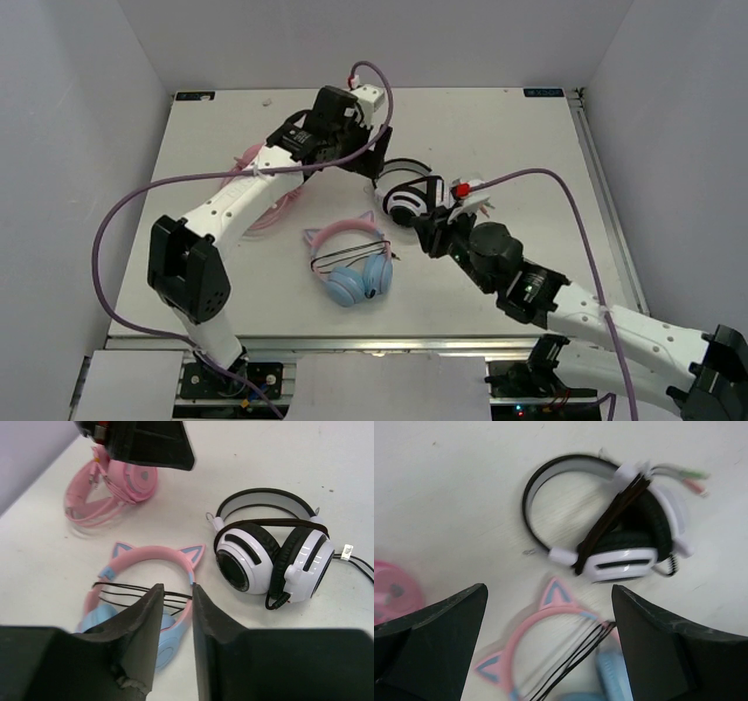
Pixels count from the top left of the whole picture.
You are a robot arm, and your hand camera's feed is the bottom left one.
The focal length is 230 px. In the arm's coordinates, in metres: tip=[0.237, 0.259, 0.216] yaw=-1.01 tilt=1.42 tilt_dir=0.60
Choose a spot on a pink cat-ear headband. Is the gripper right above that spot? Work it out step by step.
Pink cat-ear headband: at (153, 557)
Going straight down, the gripper lands at: (217, 647)
Gap right in the picture ≈ -0.103 m
Gap up in the picture ≈ 0.156 m
Picture right, in the arm's axes = (cos(yaw), sin(yaw)) = (cos(-1.01), sin(-1.01)) = (0.532, -0.847)
Picture up, in the arm's axes = (-sin(yaw), cos(yaw)) = (0.847, 0.532)
Move = gap right × picture right + gap up × picture up = -0.103 × (0.532, -0.847) + 0.156 × (0.847, 0.532) = (0.077, 0.170) m
Target = tip + move = (0.237, 0.259) + (0.077, 0.170) = (0.314, 0.429) m
Length of the move = √(0.077² + 0.170²) = 0.187 m
Lined up (within 0.02 m)? 0.187 ≥ 0.02, so no
